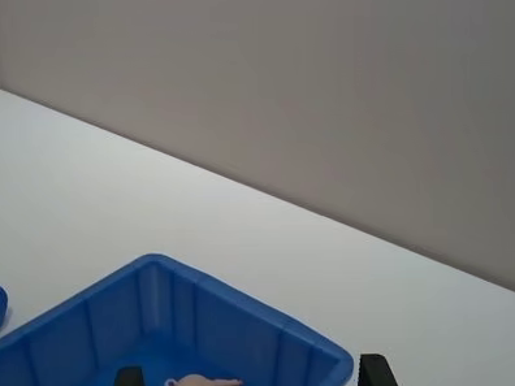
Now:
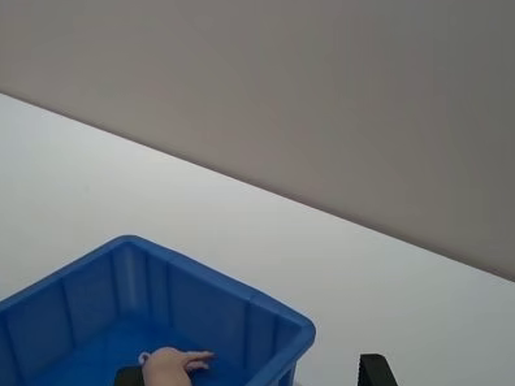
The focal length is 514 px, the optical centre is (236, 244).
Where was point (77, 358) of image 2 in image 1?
[99, 382]
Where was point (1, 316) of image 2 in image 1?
[23, 339]
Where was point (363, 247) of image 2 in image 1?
[393, 266]
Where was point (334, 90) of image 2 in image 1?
[366, 103]
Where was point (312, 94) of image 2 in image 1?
[342, 106]
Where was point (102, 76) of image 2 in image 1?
[123, 82]
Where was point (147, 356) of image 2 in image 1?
[173, 384]
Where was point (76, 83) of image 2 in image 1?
[96, 90]
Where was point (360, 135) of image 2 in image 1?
[392, 150]
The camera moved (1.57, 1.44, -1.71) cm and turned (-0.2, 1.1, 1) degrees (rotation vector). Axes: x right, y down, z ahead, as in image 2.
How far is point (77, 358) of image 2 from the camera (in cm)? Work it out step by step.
In image 1: (99, 382)
Lens distortion: small
With the camera's turn undone = (99, 382) rotated by (0.2, -1.1, -1) degrees = (91, 383)
Parallax in y = 383 - 358 = 25 px
Pixels from centre = 383 - 244 = 139 px
Depth = (focal length × move down - pixels from centre × move ahead) / parallax = (514 × 1.44 - 139 × (-1.71)) / 25 = (740.16 - (-237.69)) / 25 = 977.85 / 25 = 39.1 cm
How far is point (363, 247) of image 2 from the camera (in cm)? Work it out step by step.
In image 1: (393, 266)
Lens distortion: small
With the camera's turn undone = (393, 266) rotated by (0.2, -1.1, -1) degrees = (383, 261)
Parallax in x = 383 - 363 = 20 px
Pixels from centre = 383 - 236 = 147 px
Depth = (focal length × move right - pixels from centre × move ahead) / parallax = (514 × 1.57 - 147 × (-1.71)) / 20 = (806.98 - (-251.37)) / 20 = 1058.35 / 20 = 52.9 cm
